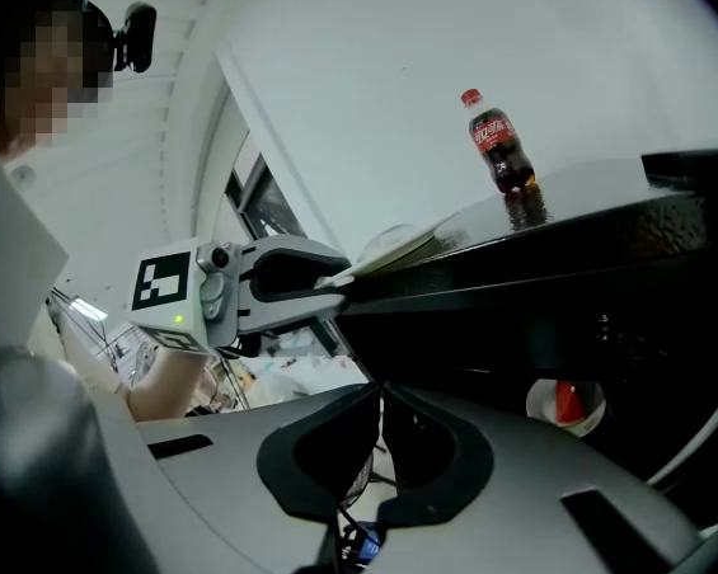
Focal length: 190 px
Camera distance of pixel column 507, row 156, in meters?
0.183 meters
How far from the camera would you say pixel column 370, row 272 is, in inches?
5.9 inches
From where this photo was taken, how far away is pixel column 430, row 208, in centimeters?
46.4 centimeters
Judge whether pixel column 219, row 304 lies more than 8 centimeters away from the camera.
Yes
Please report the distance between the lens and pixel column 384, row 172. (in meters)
0.483 meters
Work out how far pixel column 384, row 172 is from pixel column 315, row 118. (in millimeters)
312 millimeters
